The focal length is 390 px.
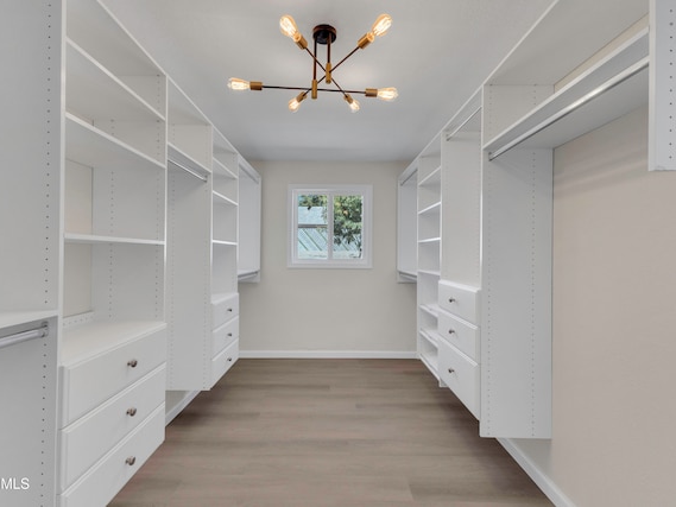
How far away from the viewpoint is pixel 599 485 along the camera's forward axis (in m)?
1.70

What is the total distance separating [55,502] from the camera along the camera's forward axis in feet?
3.69

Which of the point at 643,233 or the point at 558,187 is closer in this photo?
the point at 643,233

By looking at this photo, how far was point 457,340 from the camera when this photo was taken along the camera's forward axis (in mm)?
2445

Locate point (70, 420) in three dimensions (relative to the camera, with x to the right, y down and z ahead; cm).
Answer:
(-81, 51, 117)

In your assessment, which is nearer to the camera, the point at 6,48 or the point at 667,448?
the point at 6,48

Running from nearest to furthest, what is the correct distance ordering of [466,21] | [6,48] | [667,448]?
[6,48] < [667,448] < [466,21]

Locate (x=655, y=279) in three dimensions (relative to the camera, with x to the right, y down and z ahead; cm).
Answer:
(112, 9, 143)

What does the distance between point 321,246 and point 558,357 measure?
318 centimetres

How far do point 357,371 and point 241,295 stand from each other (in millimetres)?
1629

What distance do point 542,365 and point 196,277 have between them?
2.14 metres

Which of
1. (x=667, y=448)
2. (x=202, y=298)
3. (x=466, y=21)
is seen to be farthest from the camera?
(x=202, y=298)

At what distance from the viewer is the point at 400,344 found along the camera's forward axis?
4767 mm

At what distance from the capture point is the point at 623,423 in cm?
158

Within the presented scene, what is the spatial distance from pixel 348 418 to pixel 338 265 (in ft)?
6.92

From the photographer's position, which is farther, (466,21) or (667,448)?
(466,21)

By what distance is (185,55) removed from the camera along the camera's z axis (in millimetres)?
2229

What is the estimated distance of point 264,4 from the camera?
179 centimetres

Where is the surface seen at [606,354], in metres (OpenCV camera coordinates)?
(1.12, 0.42, 1.68)

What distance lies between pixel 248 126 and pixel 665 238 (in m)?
3.02

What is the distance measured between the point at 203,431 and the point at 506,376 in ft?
6.55

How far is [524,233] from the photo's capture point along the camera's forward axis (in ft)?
6.88

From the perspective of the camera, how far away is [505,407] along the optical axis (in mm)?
2091
